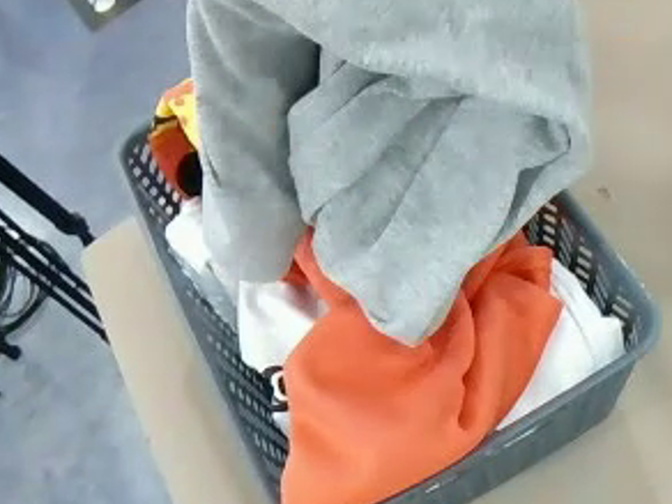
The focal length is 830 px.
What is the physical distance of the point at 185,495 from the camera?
1.791ft

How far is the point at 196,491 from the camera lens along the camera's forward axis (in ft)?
1.790

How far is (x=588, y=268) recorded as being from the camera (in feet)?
1.468

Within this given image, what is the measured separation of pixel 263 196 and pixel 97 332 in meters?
1.274

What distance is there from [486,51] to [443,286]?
117 mm

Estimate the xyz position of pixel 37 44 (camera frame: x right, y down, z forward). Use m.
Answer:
(-0.843, -0.597, 2.213)

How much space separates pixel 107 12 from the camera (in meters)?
2.197

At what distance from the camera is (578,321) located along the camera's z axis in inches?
17.15

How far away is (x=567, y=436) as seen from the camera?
19.13 inches

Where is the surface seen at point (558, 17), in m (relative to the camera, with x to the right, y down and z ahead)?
(0.088, -0.096, 0.318)

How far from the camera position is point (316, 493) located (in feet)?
1.225

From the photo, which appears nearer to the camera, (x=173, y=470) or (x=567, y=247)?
(x=567, y=247)

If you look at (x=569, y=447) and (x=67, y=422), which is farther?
(x=67, y=422)

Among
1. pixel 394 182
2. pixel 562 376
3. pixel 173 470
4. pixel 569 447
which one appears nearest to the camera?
pixel 394 182

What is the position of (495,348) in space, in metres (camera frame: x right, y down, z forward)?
(0.081, 0.049, 0.416)

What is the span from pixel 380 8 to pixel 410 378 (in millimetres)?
190

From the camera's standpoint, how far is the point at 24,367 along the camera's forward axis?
1.694 metres

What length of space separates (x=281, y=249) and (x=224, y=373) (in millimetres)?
82

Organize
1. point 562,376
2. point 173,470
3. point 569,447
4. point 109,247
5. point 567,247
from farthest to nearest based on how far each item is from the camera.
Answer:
1. point 109,247
2. point 173,470
3. point 569,447
4. point 567,247
5. point 562,376

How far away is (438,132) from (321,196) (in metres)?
0.059

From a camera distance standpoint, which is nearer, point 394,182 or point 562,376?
point 394,182

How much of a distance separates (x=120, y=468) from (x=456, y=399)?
1275mm

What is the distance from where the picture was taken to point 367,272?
0.381m
